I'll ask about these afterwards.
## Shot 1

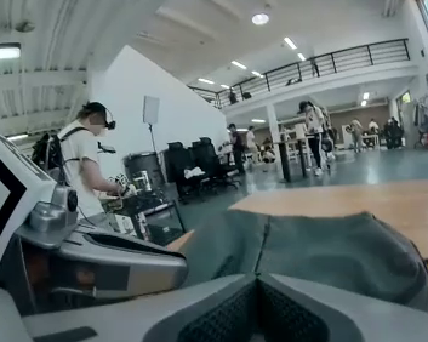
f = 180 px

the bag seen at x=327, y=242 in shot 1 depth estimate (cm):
27.4
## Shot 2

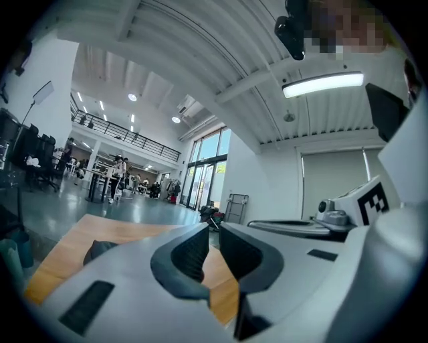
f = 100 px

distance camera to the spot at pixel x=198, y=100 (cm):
147.4
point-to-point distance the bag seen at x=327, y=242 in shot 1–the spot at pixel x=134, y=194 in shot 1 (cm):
144.4
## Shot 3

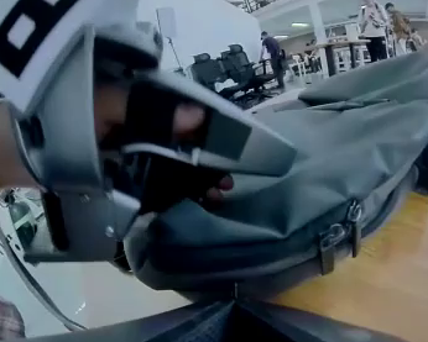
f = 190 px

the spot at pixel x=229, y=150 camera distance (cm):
11.2
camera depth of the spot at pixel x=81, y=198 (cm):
10.2
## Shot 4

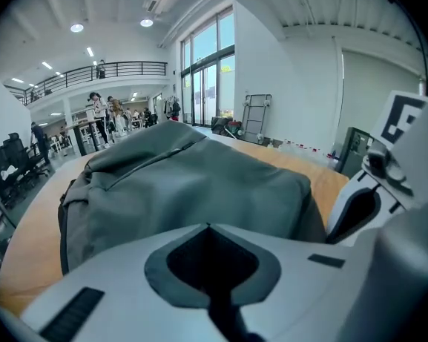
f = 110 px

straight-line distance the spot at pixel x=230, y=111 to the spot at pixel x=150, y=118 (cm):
412.4
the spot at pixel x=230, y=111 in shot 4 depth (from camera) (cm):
306.0
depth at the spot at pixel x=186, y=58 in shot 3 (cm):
300.1
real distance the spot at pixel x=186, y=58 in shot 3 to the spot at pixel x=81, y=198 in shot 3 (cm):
348.5
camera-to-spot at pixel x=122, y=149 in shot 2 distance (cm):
420.5
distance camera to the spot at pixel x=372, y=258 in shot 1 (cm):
17.0
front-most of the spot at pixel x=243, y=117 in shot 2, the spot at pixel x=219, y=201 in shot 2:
spot at pixel x=243, y=117 in shot 2
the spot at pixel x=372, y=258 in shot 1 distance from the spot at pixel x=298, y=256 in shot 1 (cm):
12.4
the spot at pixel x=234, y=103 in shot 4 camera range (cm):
257.9
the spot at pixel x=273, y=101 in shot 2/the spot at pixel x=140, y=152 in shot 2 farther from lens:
spot at pixel x=140, y=152 in shot 2
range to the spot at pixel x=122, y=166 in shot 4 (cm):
15.9
